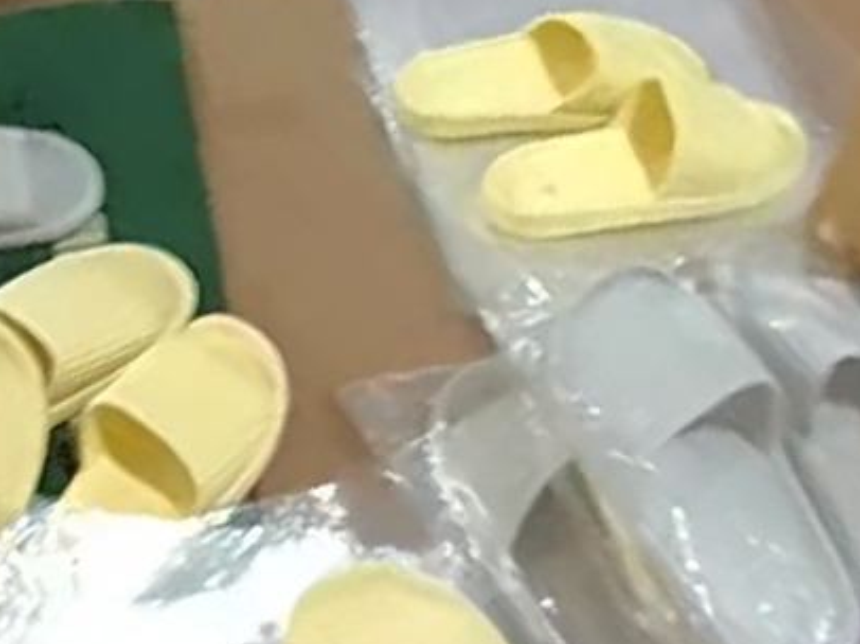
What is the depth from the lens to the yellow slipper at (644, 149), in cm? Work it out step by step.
Edges: (481, 182), (806, 137)
Actual size across the line of sight ≈ 24.6 cm
Size in pixels = √((806 - 481)² + (182 - 137)²) = 328 px
Focal length ≈ 1270 px
Distance from the camera = focal length · actual size / size in pixels = 1270 · 24.6 / 328 = 95.2 cm
